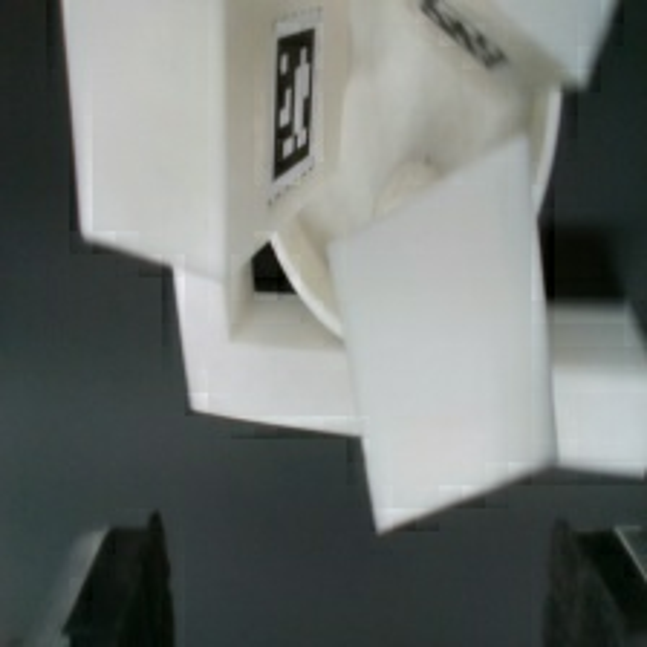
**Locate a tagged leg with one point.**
246,131

